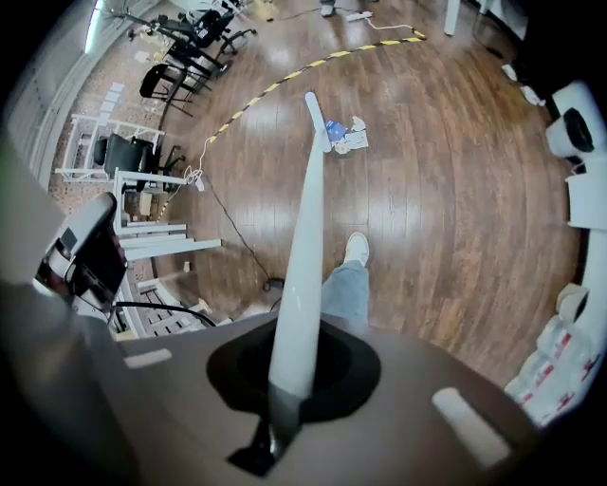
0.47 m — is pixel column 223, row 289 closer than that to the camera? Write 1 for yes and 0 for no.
0
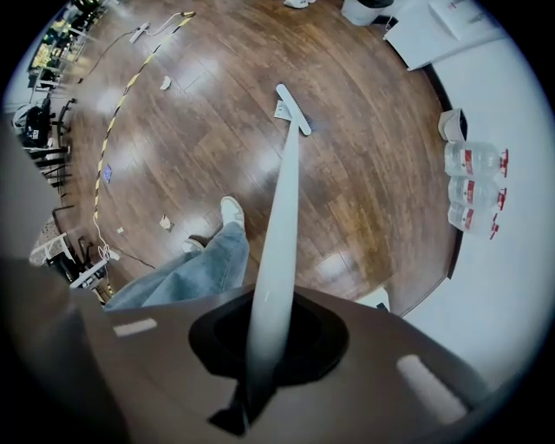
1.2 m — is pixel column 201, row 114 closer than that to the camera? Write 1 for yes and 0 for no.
1
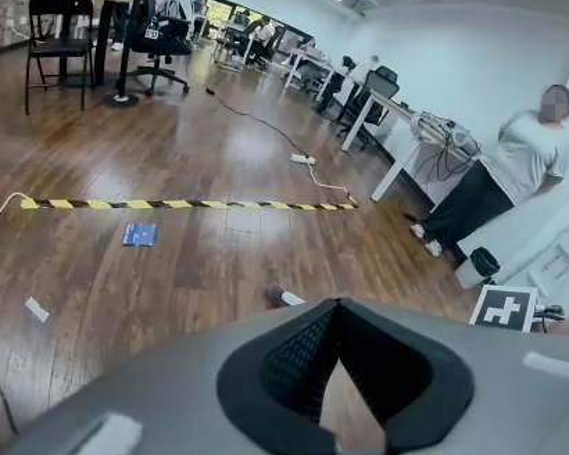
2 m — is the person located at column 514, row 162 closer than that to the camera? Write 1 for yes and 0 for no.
1
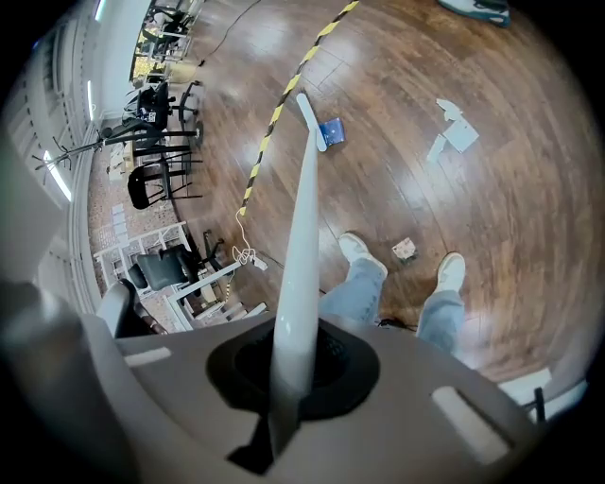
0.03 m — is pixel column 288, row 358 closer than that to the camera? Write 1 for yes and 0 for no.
0
